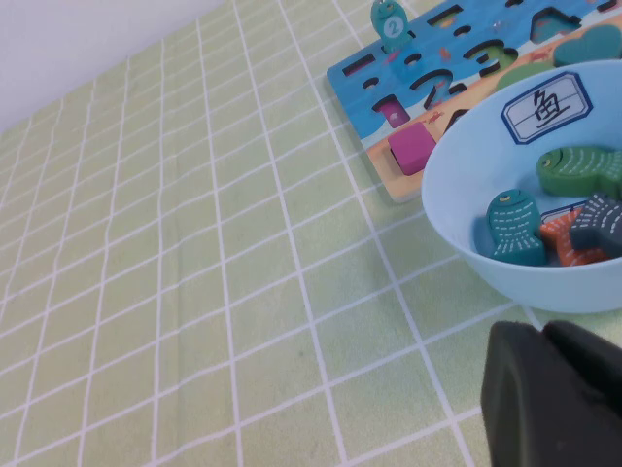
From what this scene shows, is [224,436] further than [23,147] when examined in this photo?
No

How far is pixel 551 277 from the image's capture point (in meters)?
0.223

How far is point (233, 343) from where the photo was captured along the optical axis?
318 mm

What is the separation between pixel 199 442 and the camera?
284 mm

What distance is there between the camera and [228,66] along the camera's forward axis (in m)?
0.574

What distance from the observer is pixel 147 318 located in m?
0.360

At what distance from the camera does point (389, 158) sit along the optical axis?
0.367 meters

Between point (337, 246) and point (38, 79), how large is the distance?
550 millimetres

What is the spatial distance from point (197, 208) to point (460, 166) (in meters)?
0.196

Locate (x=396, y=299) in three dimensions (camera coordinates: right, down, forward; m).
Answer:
(0.046, 0.029, 0.295)

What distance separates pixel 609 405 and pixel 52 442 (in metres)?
0.315

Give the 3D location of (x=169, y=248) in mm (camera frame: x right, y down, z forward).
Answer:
(-91, 5, 400)

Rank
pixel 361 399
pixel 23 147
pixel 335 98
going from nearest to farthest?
pixel 361 399 < pixel 335 98 < pixel 23 147

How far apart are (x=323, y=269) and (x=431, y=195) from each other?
7.9 cm

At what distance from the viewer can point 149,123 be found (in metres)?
0.559

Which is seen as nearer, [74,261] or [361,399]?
[361,399]

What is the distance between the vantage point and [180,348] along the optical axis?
0.332m
